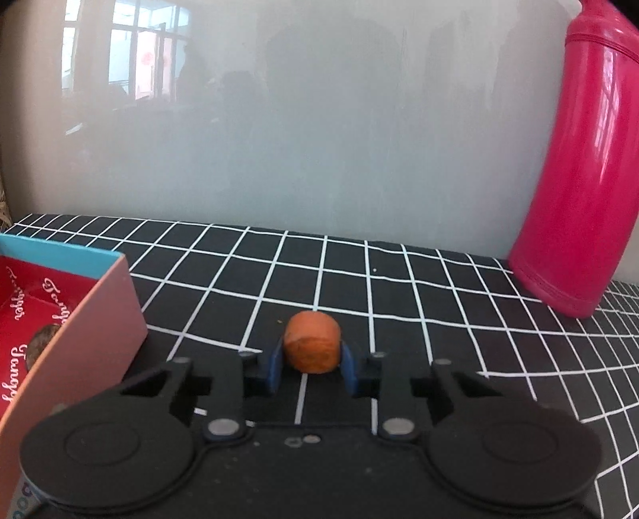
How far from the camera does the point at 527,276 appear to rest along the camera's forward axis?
254 millimetres

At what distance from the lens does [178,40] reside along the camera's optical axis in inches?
8.57

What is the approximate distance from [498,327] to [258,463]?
223 mm

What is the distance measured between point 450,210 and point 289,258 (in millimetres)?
188

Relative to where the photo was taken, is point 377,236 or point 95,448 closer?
point 95,448

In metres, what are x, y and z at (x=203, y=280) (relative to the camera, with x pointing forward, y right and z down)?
(0.218, -0.084, 0.006)

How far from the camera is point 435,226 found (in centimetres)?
31.3

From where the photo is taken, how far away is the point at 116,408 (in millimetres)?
54

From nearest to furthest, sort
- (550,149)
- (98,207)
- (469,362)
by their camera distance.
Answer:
(469,362) → (550,149) → (98,207)

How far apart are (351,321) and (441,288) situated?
0.097 m

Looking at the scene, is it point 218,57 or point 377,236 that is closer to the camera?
point 218,57

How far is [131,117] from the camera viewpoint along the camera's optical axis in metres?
0.265

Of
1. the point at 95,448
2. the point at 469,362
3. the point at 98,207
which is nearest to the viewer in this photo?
the point at 95,448

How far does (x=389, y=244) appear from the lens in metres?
0.293

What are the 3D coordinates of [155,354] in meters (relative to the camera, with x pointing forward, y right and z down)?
(0.154, -0.093, 0.049)

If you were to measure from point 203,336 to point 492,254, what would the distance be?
333 mm

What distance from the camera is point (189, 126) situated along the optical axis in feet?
0.894

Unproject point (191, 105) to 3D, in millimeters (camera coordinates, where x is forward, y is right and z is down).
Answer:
(260, -129, -176)

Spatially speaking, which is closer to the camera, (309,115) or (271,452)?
(271,452)

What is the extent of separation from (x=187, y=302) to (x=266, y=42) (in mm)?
249

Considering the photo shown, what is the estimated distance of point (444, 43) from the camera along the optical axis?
20.6cm

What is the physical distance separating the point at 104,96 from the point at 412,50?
35.1 cm

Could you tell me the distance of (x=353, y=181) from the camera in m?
0.296
